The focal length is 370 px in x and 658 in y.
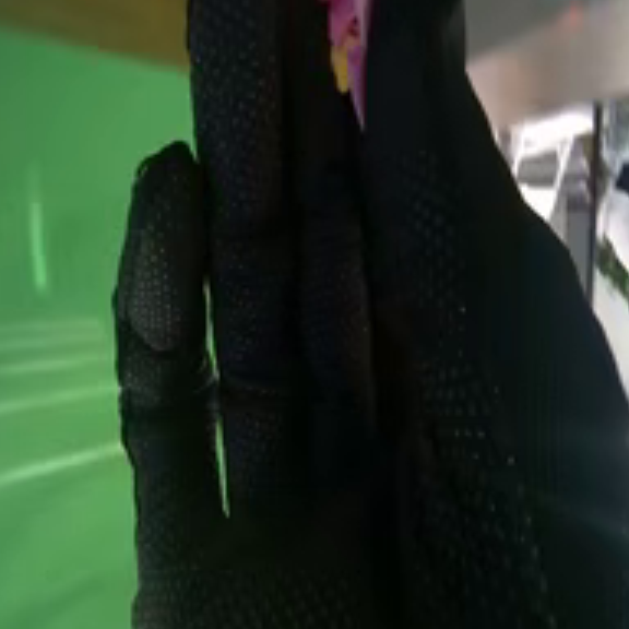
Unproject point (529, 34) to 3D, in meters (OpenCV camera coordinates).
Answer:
(0.193, -0.142, 0.330)

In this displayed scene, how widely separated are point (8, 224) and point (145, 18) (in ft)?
0.56

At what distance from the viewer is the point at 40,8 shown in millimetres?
279

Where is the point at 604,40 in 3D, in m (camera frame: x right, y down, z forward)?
(0.265, -0.141, 0.336)

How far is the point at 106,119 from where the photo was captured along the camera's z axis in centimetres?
35.9

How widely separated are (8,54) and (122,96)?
8.9 centimetres

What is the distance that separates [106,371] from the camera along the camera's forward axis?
391mm

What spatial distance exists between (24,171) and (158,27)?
0.15 metres

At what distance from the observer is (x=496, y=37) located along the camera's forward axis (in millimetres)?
335

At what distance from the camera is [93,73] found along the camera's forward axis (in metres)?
0.35

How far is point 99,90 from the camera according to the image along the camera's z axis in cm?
35.1

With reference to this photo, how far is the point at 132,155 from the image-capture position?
0.38 m

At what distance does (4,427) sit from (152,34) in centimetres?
25.5

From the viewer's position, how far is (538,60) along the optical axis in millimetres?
368

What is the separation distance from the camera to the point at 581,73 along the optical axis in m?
0.39

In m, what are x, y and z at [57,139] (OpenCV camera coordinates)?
(-0.240, -0.092, 0.339)
